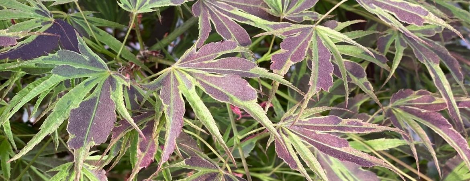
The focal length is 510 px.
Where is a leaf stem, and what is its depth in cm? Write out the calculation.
Pixel: (126, 36)
Opposite edges: (117, 60), (135, 13)
Apparent size = √((135 - 117)² + (60 - 13)²) = 50 px
Actual size ≈ 2.4 cm
Distance = focal length × actual size / apparent size = 510 × 2.4 / 50 = 24.5 cm
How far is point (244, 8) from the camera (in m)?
0.256
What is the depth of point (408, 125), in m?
0.296
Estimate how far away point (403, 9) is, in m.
0.244
